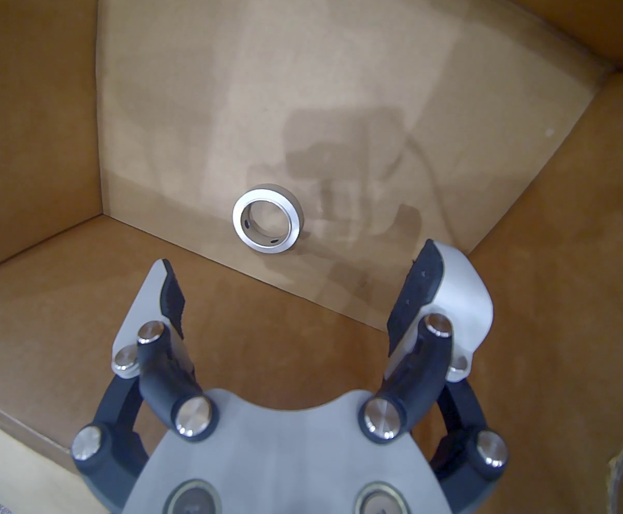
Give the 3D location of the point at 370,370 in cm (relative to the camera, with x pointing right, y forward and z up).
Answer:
(4.3, 19.0, -8.6)

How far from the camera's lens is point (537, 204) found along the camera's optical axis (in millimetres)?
138

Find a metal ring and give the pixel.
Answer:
[269, 226]

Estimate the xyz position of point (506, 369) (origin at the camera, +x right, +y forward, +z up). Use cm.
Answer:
(9.2, 11.8, -5.4)

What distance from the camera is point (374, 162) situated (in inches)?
6.07

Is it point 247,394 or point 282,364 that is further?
point 282,364

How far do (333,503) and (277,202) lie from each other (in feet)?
0.482

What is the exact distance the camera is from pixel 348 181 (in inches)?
6.38

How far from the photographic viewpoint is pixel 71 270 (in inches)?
6.10

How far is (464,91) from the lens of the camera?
129 millimetres

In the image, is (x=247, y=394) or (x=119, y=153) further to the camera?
(x=119, y=153)

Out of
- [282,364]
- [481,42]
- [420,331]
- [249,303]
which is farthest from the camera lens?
[249,303]

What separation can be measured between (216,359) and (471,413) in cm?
13.4

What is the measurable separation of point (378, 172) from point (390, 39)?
0.069 meters

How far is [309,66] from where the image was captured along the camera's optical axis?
0.433 feet

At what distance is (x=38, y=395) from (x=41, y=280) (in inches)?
3.15

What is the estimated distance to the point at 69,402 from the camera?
105 millimetres

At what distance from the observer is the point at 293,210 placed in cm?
16.6
